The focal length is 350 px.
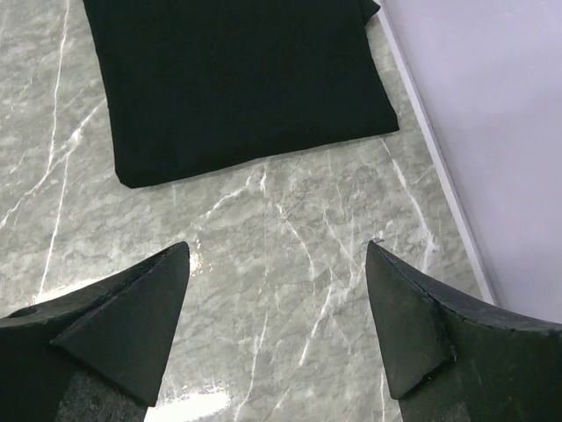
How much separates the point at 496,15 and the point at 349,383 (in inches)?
14.88

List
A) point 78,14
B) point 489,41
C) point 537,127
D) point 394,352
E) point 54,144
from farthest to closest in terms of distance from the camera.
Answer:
point 78,14 > point 54,144 > point 489,41 > point 537,127 > point 394,352

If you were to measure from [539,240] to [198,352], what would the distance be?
0.334m

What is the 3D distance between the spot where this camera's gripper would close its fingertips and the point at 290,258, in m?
0.203

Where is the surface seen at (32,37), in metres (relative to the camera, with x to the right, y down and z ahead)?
(-0.303, -0.204, 0.407)

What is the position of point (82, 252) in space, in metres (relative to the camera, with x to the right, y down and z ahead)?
(-0.214, 0.045, 0.357)

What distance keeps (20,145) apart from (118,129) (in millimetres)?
127

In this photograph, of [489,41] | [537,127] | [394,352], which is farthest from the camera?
[489,41]

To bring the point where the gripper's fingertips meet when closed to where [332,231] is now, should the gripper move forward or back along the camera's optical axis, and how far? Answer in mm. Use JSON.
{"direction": "forward", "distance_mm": 205}

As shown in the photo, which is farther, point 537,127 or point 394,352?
point 537,127

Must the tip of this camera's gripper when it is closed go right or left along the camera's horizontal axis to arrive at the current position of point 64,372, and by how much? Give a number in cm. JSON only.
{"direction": "left", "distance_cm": 3.9}

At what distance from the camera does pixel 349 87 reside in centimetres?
36.9

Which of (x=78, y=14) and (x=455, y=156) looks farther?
(x=78, y=14)

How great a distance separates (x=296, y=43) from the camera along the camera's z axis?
1.231 ft

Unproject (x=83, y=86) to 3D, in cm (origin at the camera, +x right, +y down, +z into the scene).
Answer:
(-23.4, -14.1, 39.3)

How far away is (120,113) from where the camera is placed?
357 millimetres

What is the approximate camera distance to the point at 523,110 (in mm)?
315

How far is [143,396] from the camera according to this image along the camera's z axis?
0.104 meters

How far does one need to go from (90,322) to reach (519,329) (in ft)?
0.277

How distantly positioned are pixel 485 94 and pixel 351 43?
0.487ft

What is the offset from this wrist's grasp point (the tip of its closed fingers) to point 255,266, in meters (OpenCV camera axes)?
(-0.027, 0.039, 0.200)

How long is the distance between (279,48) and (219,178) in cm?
15.5

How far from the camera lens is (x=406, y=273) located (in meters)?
0.106

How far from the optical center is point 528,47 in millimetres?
311

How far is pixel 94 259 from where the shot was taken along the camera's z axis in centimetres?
35.5

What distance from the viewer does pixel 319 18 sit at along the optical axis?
0.381m

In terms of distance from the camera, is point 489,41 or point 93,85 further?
point 93,85
